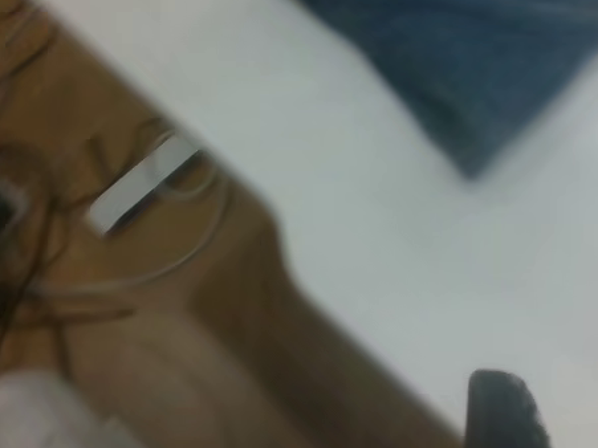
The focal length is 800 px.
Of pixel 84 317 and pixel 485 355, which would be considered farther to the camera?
pixel 84 317

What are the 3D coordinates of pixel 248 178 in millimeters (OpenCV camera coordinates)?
(-28, -26, 454)

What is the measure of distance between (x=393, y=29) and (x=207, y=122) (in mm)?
121

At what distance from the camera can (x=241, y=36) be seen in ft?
1.623

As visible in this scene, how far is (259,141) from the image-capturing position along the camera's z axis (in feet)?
1.519

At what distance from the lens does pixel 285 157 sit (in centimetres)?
45.6

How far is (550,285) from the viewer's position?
0.398m

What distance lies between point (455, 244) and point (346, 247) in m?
0.057

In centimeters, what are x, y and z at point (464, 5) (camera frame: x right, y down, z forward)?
(9.5, -12.5, 45.9)

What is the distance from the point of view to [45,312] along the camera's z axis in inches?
60.81

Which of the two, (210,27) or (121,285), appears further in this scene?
(121,285)

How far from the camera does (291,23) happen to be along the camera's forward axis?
1.612 feet

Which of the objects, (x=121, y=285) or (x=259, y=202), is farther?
(x=121, y=285)

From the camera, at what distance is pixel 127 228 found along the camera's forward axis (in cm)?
158.8

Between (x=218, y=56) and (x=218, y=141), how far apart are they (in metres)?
0.059

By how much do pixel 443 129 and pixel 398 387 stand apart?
5.65 inches

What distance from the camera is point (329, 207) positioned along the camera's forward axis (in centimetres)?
43.7

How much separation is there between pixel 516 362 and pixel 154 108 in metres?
0.254

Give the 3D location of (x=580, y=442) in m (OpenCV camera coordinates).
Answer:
(0.128, 0.099, 0.366)

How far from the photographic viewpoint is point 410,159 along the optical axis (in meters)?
0.440

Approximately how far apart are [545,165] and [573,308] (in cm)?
7.9
